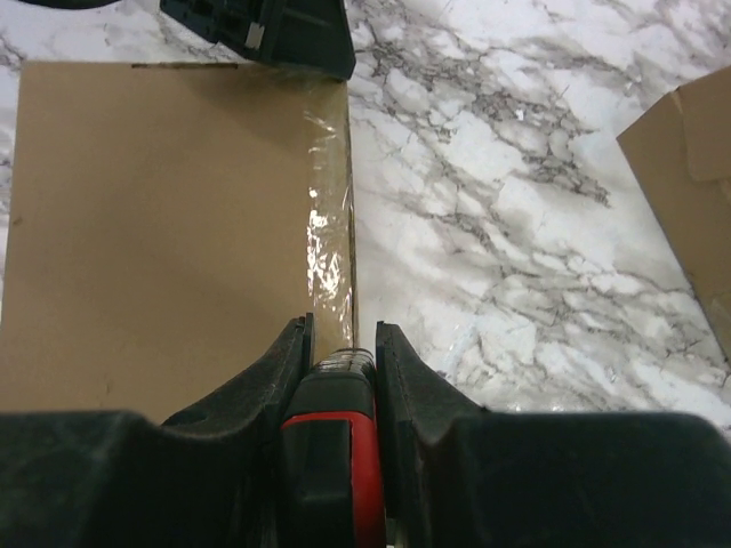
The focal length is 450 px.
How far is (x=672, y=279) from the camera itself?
30.8cm

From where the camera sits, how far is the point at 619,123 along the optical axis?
325 mm

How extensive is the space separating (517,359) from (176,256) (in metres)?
0.222

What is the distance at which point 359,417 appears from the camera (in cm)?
8.4

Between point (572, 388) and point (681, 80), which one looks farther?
point (681, 80)

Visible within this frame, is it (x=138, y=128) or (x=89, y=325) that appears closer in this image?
(x=89, y=325)

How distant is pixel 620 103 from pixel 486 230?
0.468 feet

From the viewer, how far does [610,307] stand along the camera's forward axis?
30.5cm

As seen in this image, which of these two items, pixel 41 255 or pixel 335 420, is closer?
pixel 335 420

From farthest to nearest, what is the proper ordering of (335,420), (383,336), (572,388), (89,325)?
(572,388) → (89,325) → (383,336) → (335,420)

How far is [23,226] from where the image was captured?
24.1cm

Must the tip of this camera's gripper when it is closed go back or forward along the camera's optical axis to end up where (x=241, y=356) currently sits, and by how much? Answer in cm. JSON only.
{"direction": "forward", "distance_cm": 8.8}

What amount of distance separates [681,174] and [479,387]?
0.607 ft

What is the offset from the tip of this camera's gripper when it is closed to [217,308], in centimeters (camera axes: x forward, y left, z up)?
(9.0, 7.5, 0.3)

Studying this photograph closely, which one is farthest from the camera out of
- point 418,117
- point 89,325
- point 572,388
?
point 418,117

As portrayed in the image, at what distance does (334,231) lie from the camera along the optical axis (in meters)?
0.253

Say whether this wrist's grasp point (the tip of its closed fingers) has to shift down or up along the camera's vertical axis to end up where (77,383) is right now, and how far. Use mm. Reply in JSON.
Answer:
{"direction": "down", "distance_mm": 34}

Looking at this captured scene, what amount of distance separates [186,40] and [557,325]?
33.9 cm

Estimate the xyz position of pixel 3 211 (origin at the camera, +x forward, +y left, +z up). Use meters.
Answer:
(0.310, 0.256, 0.046)

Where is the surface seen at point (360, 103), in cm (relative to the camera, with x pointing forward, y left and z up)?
(32.5, 0.6, 12.7)

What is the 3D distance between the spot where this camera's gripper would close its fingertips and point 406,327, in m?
0.156

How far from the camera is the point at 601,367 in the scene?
0.980 feet

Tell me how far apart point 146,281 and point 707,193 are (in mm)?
326

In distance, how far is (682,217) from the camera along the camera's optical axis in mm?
290

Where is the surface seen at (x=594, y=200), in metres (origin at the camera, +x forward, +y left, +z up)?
(0.316, -0.160, 0.055)

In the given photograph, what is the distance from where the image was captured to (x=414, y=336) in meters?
0.301

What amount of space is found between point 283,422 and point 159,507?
1.56 inches
